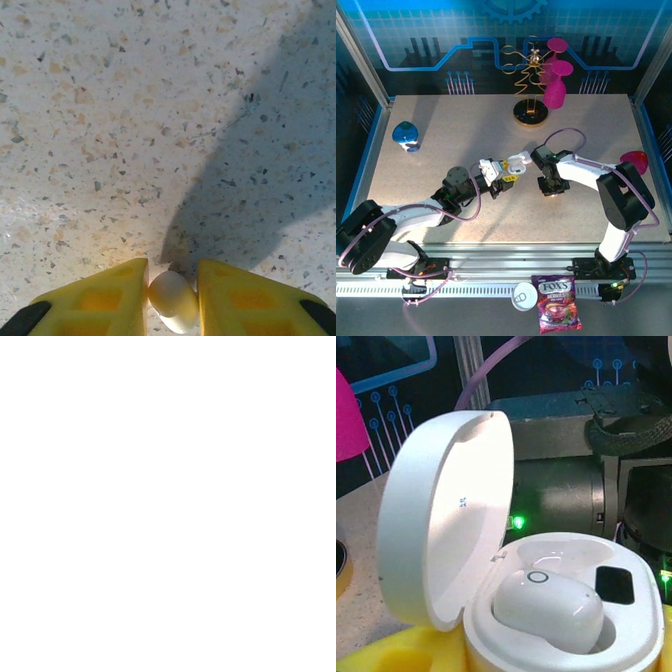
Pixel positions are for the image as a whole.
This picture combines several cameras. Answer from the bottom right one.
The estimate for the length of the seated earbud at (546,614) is 1.9 centimetres.
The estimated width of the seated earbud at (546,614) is 1.2 centimetres.
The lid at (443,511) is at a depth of 8.2 centimetres.
